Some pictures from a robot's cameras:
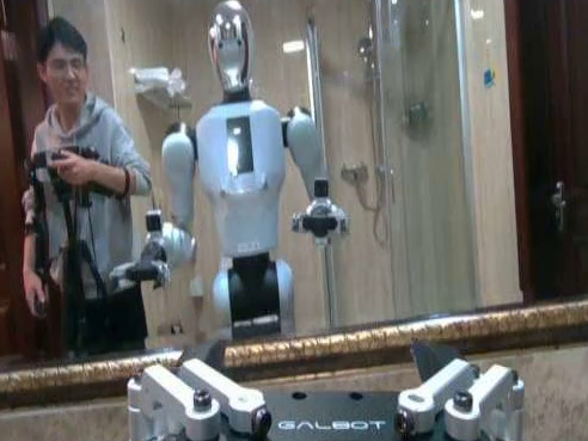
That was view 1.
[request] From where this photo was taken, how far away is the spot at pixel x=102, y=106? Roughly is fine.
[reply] Roughly 1.7 m.
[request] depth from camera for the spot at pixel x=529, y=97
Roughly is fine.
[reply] Roughly 1.5 m.
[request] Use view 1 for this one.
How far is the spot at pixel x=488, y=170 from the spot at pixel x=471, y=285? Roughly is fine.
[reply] Roughly 0.5 m.
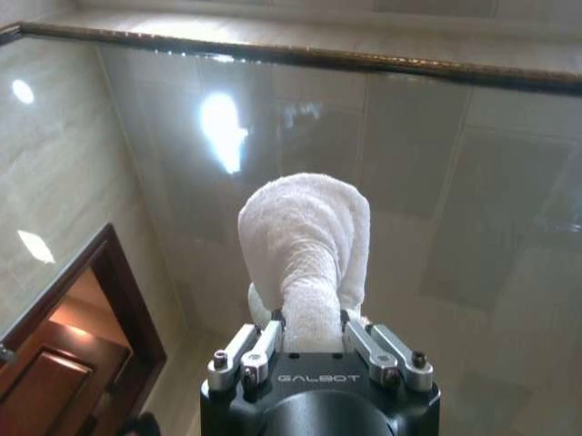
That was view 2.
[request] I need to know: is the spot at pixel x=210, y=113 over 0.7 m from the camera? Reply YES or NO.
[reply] YES.
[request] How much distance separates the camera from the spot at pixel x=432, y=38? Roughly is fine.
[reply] Roughly 0.7 m.
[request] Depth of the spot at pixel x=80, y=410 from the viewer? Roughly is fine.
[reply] Roughly 1.5 m.
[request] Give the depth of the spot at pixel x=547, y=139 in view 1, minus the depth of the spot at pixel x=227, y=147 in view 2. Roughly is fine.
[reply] 0.3 m.
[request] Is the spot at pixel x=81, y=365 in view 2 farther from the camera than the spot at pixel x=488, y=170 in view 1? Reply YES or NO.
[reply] NO.
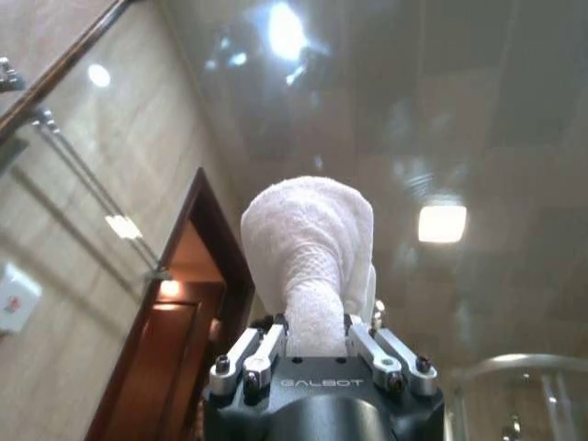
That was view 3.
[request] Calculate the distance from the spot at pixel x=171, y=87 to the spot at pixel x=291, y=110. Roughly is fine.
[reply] Roughly 0.5 m.
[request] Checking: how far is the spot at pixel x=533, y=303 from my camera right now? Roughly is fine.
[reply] Roughly 1.9 m.
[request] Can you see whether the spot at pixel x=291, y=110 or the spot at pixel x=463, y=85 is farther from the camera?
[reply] The spot at pixel x=291, y=110.
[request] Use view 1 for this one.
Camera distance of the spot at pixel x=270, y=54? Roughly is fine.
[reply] Roughly 2.9 m.
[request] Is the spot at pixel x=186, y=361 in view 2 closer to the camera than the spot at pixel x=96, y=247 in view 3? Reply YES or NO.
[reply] NO.
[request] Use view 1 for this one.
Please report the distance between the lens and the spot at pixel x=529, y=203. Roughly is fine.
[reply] Roughly 1.5 m.
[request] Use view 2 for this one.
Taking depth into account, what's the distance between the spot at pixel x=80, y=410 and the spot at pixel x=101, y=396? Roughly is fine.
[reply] Roughly 0.1 m.
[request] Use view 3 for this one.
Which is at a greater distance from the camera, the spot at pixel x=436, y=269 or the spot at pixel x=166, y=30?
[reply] The spot at pixel x=436, y=269.
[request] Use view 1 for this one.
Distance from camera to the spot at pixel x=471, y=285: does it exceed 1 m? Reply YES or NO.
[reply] YES.
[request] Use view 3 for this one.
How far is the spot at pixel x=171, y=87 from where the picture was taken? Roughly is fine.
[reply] Roughly 1.3 m.
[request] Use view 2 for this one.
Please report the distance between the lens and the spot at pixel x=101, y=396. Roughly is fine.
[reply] Roughly 1.5 m.
